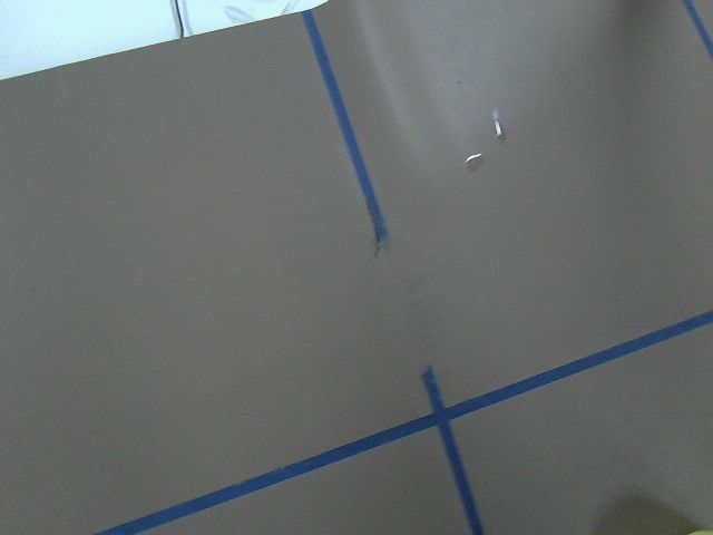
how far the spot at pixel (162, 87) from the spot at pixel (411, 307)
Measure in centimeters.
It's about 29.0 cm.

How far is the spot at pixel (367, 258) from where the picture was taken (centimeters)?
It's 44.3 cm away.

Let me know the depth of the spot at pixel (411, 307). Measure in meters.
About 0.438 m from the camera.

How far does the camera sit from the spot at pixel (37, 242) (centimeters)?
Looks like 40.8 cm.

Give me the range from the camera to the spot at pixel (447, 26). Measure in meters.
It's about 0.513 m away.

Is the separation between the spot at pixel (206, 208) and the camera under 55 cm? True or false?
true

